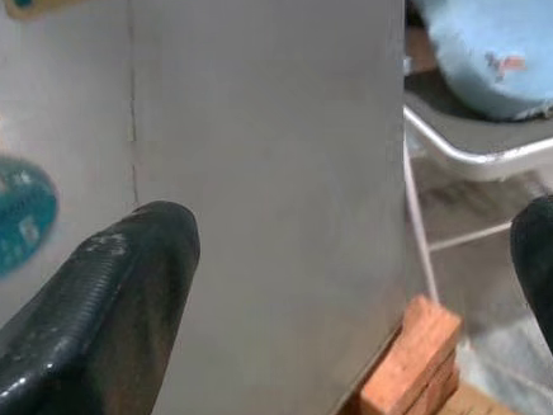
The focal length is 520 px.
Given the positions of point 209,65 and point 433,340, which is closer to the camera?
point 209,65

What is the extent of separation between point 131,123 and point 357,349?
0.48 m

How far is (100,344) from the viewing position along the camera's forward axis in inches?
2.53

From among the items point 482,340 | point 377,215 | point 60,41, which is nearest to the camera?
point 60,41

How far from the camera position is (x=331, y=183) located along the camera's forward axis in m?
0.50

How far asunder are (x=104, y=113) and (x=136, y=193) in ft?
0.18

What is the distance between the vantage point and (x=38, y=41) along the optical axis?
26.1 centimetres

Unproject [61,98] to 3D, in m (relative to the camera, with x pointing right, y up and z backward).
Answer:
(-0.110, 0.057, -0.279)

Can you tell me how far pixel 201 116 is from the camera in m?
0.35

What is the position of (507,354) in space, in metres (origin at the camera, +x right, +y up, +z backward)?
(0.428, -0.273, -0.921)

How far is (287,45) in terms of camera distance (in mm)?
391

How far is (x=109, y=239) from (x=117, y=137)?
246mm

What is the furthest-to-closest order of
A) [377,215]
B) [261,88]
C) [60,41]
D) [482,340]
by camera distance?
[482,340] → [377,215] → [261,88] → [60,41]

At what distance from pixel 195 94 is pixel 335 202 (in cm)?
22.2

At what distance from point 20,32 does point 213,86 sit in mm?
124

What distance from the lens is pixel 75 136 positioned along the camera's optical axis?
29.2cm

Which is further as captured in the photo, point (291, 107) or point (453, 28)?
point (453, 28)

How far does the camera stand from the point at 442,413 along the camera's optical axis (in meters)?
0.85

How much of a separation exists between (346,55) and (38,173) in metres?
0.28

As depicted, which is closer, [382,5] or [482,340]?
[382,5]

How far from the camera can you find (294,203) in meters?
0.47

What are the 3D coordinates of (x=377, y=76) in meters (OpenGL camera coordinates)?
(0.100, 0.129, -0.503)

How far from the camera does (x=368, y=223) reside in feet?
1.93
